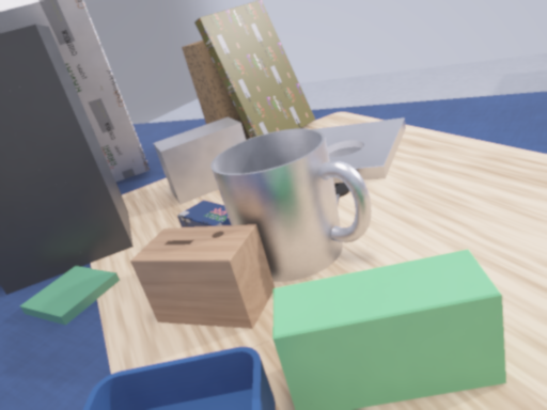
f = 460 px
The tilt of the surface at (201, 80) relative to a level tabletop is 89 degrees.
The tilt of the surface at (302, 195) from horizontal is 89 degrees.
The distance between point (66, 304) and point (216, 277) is 14.0 cm.
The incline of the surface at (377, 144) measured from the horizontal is 0 degrees.
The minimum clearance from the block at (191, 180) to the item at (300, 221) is 13.6 cm.
